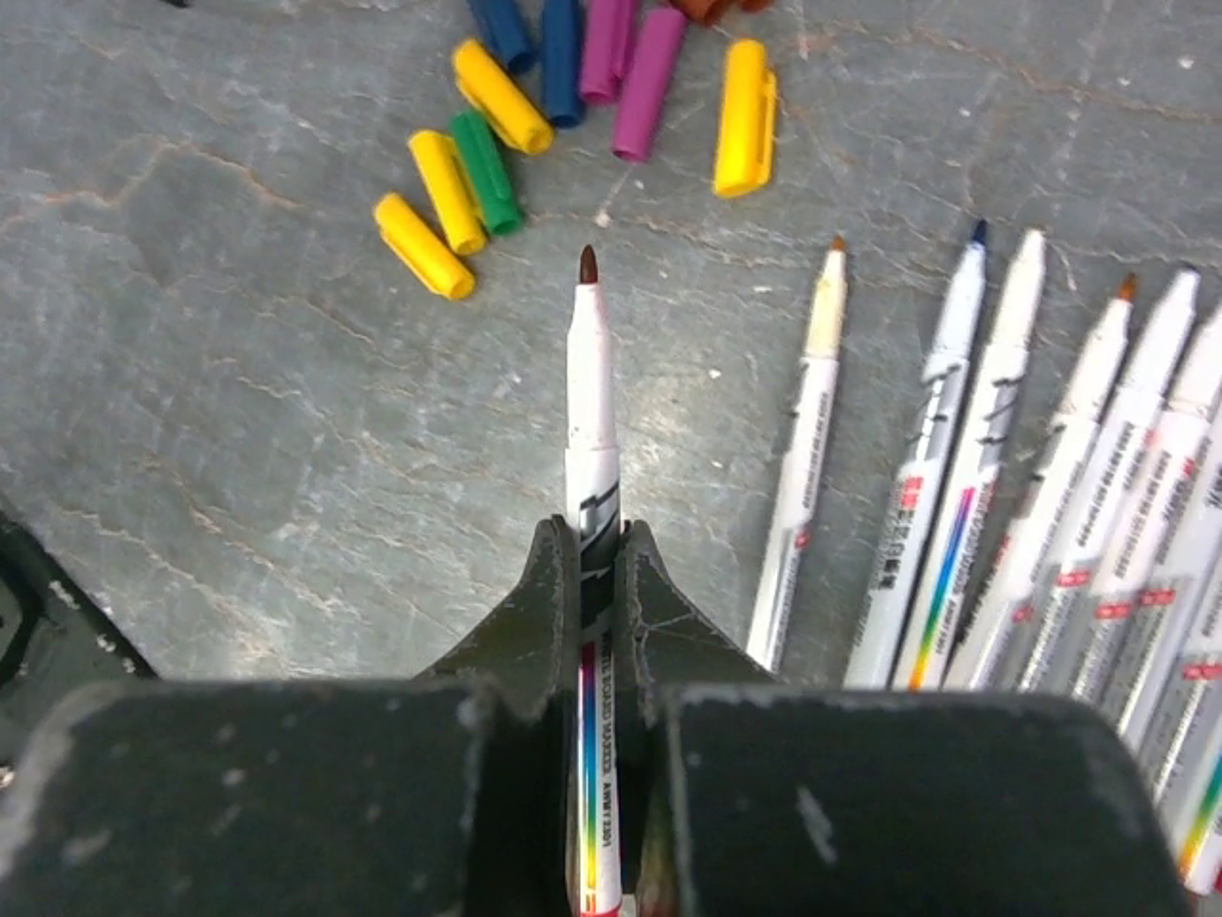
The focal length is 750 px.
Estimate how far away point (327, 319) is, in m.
0.263
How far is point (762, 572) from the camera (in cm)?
20.1
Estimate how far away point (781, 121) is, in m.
0.209
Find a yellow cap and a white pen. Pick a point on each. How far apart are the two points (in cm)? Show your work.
Yellow cap: at (489, 90), depth ≈ 23.0 cm
White pen: at (821, 354), depth ≈ 19.6 cm
Offset across the image ≈ 12.7 cm
Depth offset = 23.0 - 19.6 = 3.4 cm
Distance = √(offset across the image² + depth offset²) = √(12.7² + 3.4²) = 13.1 cm
